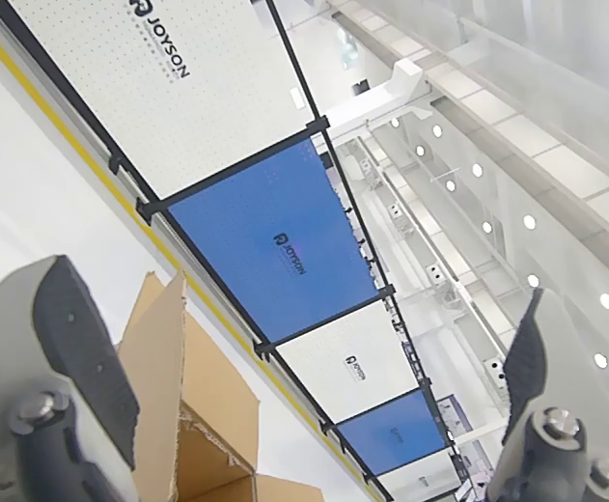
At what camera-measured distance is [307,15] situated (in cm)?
849.9

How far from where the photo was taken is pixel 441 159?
27.651ft

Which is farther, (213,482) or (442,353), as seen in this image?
(442,353)

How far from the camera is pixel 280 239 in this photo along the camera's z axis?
9.827 ft

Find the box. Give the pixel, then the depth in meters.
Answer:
(215, 435), 0.577 meters

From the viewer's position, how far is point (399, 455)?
482.1cm

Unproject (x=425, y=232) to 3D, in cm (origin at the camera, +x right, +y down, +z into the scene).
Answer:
(206.4, -31.8, 789.1)

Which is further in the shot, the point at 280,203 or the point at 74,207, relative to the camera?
the point at 280,203

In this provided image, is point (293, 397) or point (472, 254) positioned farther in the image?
point (472, 254)

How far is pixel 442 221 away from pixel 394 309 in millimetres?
5054

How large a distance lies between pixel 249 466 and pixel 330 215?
7.800ft

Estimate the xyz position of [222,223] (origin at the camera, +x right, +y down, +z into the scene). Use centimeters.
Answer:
(-50.0, -16.9, 285.7)

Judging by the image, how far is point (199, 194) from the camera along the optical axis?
270.6cm

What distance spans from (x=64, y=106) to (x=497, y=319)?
680.5cm

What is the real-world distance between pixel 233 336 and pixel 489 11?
6852 mm

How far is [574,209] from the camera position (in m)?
6.751

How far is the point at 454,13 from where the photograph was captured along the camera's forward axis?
25.664ft

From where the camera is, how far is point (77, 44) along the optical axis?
2.115 meters
